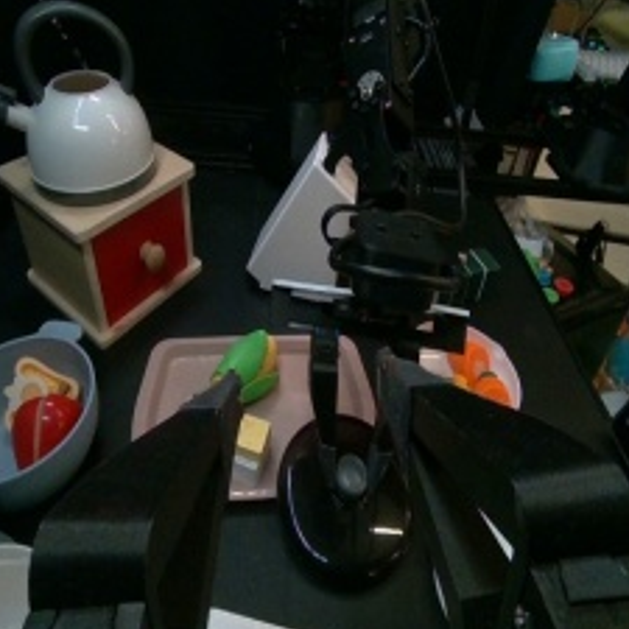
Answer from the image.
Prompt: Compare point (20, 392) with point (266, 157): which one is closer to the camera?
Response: point (20, 392)

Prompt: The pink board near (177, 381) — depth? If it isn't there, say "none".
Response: 0.428 m

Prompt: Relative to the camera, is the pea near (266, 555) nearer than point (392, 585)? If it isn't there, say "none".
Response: none

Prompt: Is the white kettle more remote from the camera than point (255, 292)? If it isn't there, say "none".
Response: no

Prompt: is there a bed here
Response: no

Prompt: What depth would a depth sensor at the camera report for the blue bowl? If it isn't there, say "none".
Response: 0.349 m

